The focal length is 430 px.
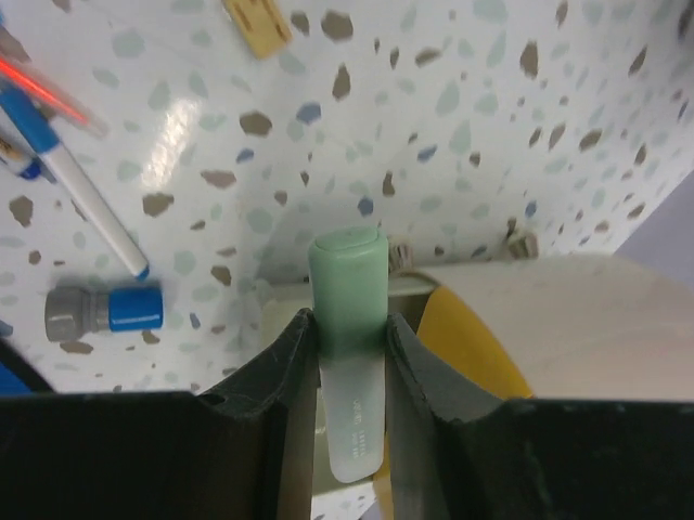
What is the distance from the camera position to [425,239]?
0.351m

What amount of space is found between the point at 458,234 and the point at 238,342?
0.203m

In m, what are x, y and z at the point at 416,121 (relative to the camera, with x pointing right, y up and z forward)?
(0.041, 0.097, 0.286)

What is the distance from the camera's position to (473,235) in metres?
0.366

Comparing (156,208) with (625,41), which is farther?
(625,41)

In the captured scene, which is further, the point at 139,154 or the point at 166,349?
the point at 166,349

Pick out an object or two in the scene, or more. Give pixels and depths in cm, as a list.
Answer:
- pale green marker (347,271): 12.1 cm
- pulled-out drawer (477,347): 21.1 cm

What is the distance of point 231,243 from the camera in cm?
29.2

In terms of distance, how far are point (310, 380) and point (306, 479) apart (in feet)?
0.074

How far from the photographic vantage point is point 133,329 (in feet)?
0.904

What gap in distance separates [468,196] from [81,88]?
0.864 feet

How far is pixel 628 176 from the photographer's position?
38.8 cm

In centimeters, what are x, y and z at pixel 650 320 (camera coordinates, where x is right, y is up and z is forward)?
(17.4, -3.2, 24.9)

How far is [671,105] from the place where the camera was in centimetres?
35.5

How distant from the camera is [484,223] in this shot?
36.3 centimetres

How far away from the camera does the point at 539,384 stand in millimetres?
190

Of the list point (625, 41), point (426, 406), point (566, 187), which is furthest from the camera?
point (566, 187)

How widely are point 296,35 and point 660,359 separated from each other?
0.261m
